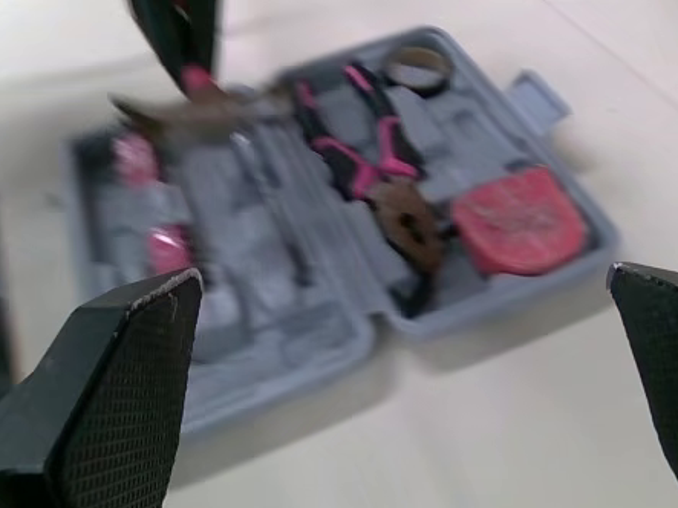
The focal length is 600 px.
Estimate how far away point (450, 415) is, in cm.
25.7
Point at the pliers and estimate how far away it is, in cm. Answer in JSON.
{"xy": [384, 184], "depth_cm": 32.1}
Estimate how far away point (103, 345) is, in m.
0.068
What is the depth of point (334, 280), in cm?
28.3
